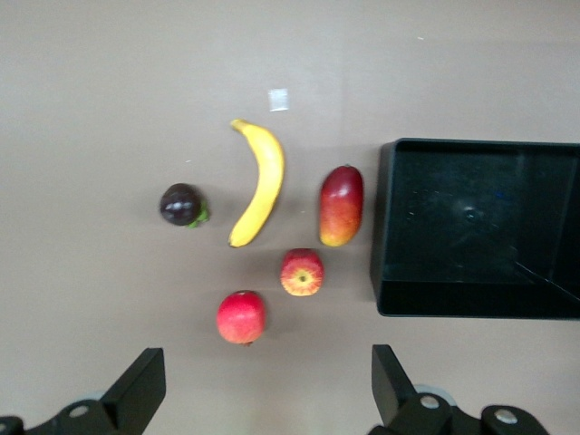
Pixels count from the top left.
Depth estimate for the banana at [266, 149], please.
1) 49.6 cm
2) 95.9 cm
1)
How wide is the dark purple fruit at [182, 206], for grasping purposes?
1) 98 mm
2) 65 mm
2)
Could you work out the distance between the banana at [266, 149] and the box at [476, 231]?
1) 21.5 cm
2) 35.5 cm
2)
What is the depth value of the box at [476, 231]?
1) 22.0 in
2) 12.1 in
1)
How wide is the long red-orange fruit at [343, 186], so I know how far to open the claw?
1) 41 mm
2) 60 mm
2)
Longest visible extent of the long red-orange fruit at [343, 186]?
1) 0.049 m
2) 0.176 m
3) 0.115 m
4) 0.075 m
3)
